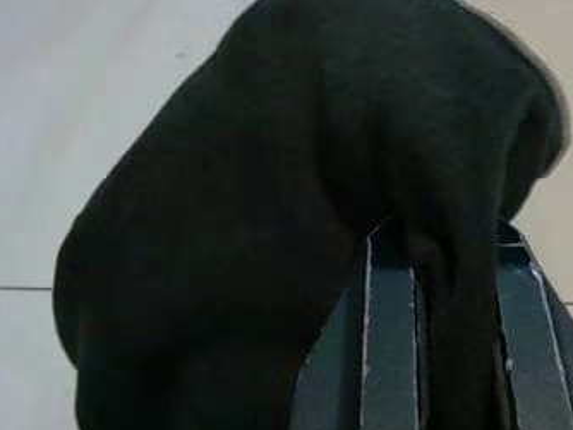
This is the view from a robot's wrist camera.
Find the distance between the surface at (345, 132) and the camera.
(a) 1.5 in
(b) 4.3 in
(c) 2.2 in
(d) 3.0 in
(b) 4.3 in
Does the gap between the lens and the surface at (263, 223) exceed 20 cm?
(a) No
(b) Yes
(a) No
